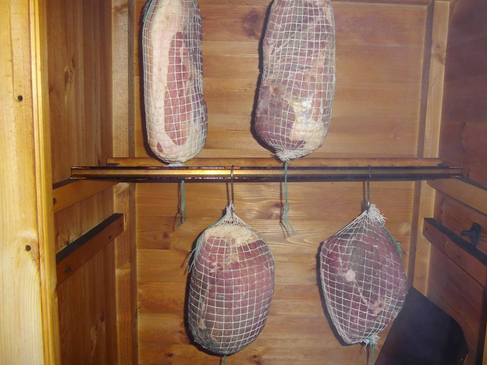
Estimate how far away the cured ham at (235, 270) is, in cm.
86.5
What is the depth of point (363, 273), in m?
0.816
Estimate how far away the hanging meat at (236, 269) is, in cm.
86.5
